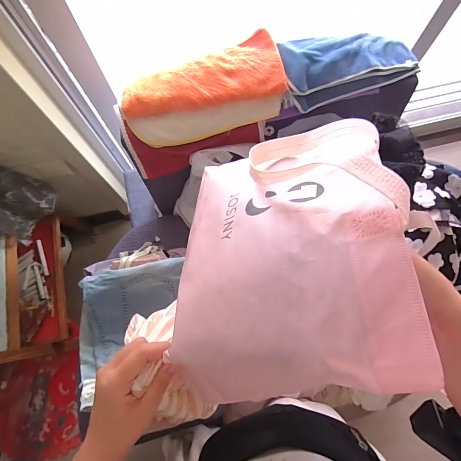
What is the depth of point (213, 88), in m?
0.652
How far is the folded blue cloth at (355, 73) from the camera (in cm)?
71.4
